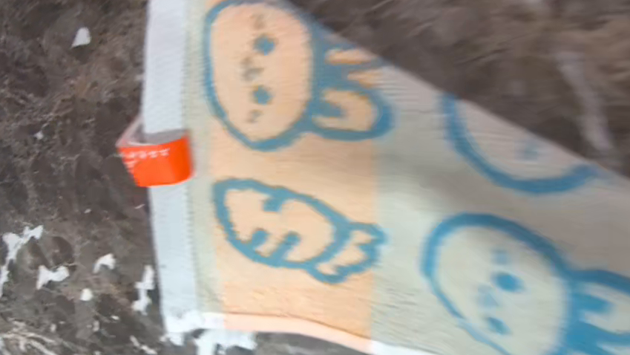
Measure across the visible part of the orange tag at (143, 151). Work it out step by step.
Physical span ≈ 2.6 cm
Edge pixels: (118, 155), (190, 146)
Span in pixels = √((190 − 118)² + (155 − 146)²) = 73 px
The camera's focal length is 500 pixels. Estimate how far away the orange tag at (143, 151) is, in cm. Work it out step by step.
Distance from the camera = focal length × physical span / span in pixels = 500 × 2.6 / 73 = 17.8 cm
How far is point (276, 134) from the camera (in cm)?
17.4
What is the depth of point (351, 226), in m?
0.18
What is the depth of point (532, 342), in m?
0.15
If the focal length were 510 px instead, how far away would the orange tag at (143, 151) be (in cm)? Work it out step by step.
Distance from the camera = focal length × physical span / span in pixels = 510 × 2.6 / 73 = 18.2 cm
